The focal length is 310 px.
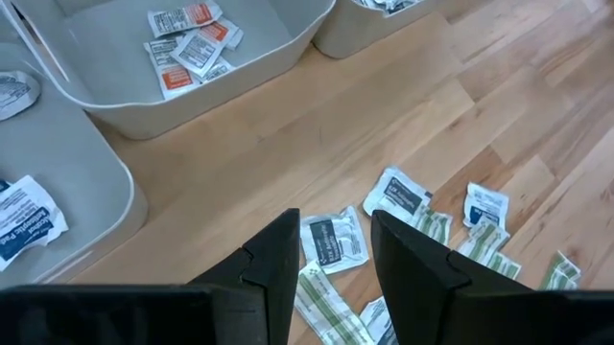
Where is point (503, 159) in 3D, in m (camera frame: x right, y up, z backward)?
(0.213, 0.017, -0.338)

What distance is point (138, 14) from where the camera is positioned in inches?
10.34

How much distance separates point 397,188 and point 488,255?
0.115 metres

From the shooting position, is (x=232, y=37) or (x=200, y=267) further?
(x=232, y=37)

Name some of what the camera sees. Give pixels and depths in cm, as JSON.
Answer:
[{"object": "tray", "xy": [216, 94], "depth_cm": 24.0}]

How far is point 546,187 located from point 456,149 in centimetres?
12.1

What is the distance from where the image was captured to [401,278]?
79 millimetres

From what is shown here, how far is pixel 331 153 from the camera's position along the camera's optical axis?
11.25 inches

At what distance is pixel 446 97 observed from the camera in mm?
338

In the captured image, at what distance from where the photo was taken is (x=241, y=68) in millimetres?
222

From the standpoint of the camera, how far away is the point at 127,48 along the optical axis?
0.254 m

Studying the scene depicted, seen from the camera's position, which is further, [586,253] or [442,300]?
[586,253]

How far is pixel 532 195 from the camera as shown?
0.337 m

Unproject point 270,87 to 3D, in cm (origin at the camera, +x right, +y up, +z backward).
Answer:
(-3.6, 8.0, -28.5)

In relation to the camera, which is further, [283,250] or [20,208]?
[20,208]

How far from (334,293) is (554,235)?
0.258 meters

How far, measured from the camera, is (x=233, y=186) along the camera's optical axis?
0.838 feet

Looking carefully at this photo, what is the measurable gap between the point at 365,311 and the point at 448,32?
1.057 ft
